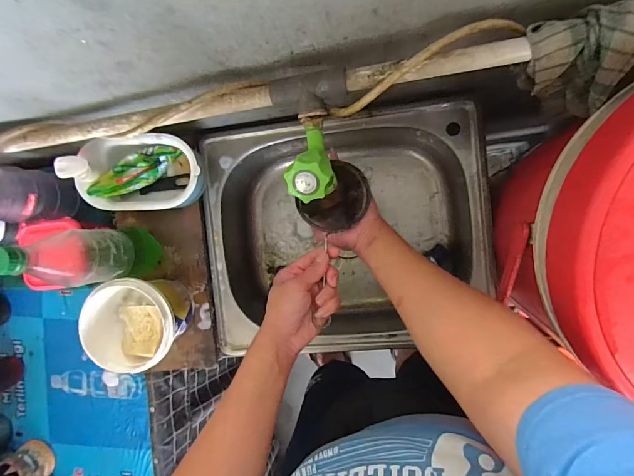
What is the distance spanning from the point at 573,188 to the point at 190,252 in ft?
1.850

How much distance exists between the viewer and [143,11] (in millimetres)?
315

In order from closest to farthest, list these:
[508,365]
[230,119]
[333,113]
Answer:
1. [508,365]
2. [333,113]
3. [230,119]

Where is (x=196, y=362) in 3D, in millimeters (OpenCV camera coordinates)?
(-216, 224, 655)

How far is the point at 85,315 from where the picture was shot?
53.3 centimetres

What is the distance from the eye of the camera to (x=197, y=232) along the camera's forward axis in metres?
0.642

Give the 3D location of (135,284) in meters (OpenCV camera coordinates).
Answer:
(-0.259, 0.066, 0.522)

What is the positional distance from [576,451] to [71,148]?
711mm

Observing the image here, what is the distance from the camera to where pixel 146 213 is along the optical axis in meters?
0.642

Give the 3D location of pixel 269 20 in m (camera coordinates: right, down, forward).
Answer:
(-0.046, -0.209, 0.353)

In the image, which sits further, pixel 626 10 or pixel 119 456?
pixel 119 456

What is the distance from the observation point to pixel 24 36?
0.334 m

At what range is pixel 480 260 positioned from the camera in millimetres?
588

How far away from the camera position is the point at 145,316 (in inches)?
21.43

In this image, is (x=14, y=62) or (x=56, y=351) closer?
(x=14, y=62)

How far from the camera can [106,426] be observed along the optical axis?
0.699m

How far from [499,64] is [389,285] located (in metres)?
0.260

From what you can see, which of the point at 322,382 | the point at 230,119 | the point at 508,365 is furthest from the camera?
the point at 322,382

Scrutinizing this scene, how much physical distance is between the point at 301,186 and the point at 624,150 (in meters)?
0.282

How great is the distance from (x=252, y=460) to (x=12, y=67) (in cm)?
47.9

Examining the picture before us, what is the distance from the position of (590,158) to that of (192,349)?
63.0 cm

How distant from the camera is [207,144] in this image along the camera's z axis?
656 mm
